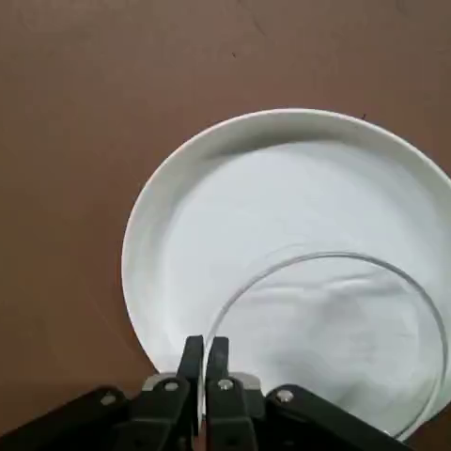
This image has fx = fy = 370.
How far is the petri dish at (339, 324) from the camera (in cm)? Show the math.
Real size ≈ 11.3 cm
Opposite edges: (232, 294), (444, 368)
Size in the image = √((444 - 232)² + (368 - 294)²) = 225 px
Depth = focal length × real size / size in the image = 370 × 11.3 / 225 = 18.6 cm
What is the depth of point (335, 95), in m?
0.170
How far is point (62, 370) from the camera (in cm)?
26.1
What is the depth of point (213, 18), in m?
0.176
